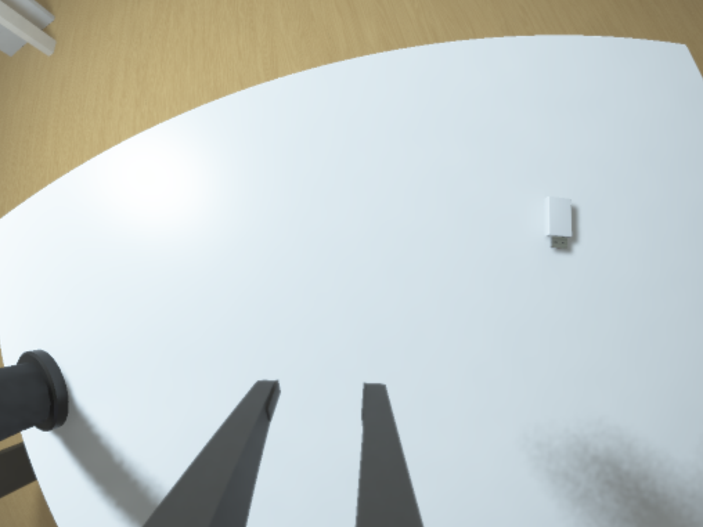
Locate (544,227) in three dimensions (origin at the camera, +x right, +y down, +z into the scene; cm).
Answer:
(14.6, -2.9, 25.5)

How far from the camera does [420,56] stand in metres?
0.279

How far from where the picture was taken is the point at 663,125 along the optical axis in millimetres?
247

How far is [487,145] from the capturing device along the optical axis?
0.874 feet

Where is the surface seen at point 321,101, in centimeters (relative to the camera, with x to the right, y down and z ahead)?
(-2.6, -13.3, 28.6)

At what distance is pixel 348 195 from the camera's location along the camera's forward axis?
0.906 ft

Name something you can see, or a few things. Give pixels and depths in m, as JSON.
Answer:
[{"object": "plug", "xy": [558, 222], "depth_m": 0.246}]

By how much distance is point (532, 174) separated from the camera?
0.260 meters

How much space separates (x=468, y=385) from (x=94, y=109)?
186.6cm

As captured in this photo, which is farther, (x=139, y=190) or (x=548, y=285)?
(x=139, y=190)

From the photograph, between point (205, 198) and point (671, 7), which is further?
point (671, 7)

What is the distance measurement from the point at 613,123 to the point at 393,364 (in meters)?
0.282

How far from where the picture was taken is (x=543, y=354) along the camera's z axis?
9.79 inches

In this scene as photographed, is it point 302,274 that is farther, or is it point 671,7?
point 671,7

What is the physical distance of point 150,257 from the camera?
0.964 ft

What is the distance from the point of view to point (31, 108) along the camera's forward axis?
4.708ft

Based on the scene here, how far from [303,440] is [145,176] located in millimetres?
268

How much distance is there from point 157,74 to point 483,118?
61.68 inches
